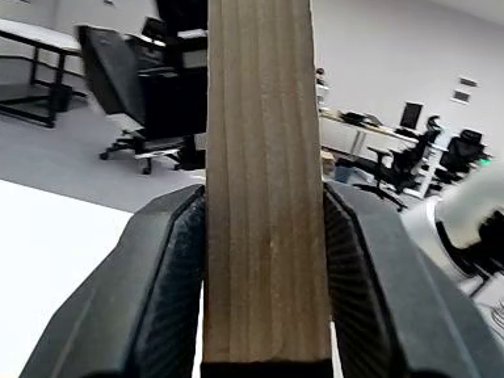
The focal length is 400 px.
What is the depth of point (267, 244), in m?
0.092
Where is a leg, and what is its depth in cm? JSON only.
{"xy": [267, 127], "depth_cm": 10.2}
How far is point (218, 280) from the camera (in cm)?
9.1
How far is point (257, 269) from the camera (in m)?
0.090
